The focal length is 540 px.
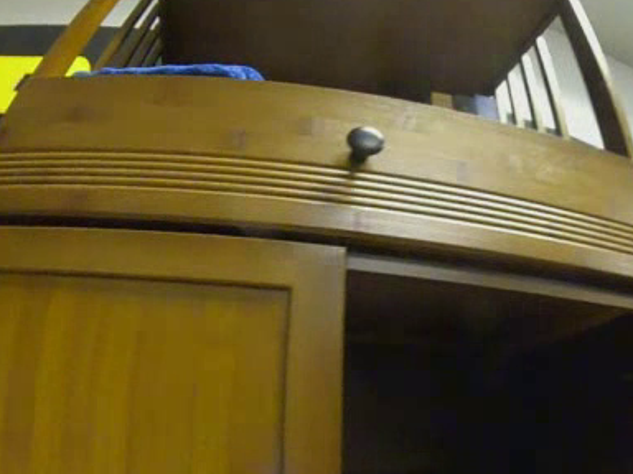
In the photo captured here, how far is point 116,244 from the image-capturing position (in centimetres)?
31.7

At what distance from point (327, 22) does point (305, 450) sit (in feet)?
2.49

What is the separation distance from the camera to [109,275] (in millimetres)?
306

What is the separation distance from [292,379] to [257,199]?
13.5 cm

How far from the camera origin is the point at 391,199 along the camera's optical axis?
0.36m

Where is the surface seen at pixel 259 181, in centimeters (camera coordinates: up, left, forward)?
(4.3, 3.9, 35.7)

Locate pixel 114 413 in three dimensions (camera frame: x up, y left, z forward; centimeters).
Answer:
(-10.5, 11.7, 26.6)

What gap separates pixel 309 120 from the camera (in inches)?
15.64

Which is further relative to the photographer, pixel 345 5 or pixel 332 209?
pixel 345 5

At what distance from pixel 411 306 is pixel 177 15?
0.70 metres

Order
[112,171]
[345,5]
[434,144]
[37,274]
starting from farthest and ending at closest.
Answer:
[345,5] → [434,144] → [112,171] → [37,274]

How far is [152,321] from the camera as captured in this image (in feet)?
0.97

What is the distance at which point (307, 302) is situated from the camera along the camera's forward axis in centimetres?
31.5

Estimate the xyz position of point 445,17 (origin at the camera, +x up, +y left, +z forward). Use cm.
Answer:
(41.5, -18.6, 77.4)

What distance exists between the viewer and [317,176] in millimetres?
366

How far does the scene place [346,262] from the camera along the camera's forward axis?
13.51 inches

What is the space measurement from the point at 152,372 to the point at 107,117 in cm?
22.7

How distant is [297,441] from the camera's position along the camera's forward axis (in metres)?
0.27

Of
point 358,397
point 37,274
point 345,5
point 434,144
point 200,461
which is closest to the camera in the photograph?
point 200,461

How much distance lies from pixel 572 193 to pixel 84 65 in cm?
96.2

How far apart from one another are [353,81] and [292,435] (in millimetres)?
780

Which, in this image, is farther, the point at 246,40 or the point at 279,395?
the point at 246,40

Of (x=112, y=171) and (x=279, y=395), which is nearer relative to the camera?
(x=279, y=395)
